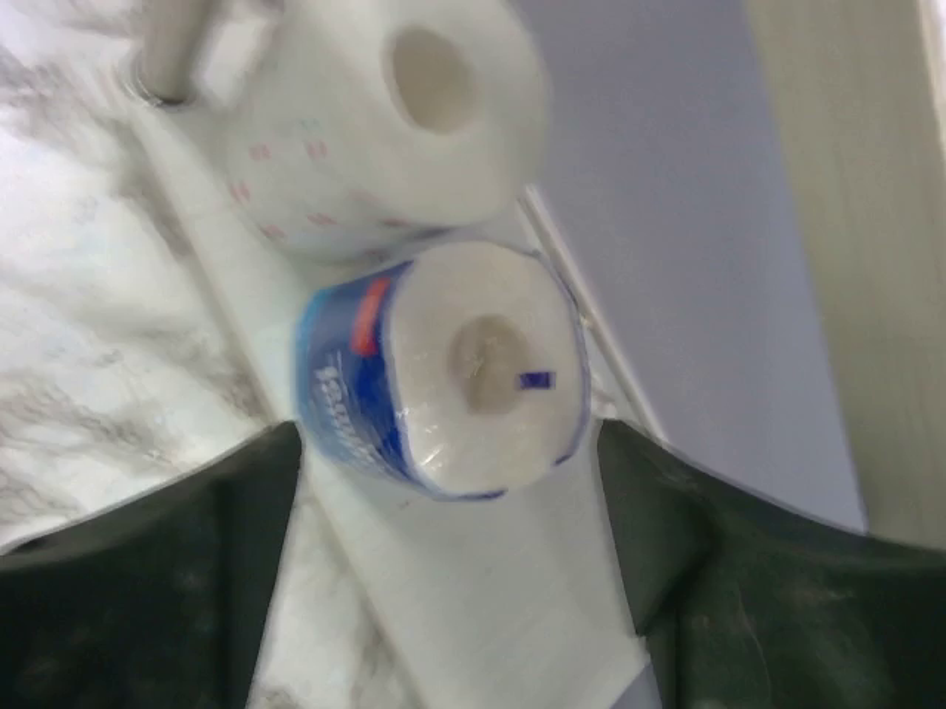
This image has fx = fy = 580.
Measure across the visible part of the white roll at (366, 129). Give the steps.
True size: about 15.3 cm
Opposite edges: (223, 129), (546, 129)
Apparent size = 546 - 223 = 323 px
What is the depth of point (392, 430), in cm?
21.8
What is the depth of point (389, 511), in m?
0.331
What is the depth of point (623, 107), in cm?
38.0
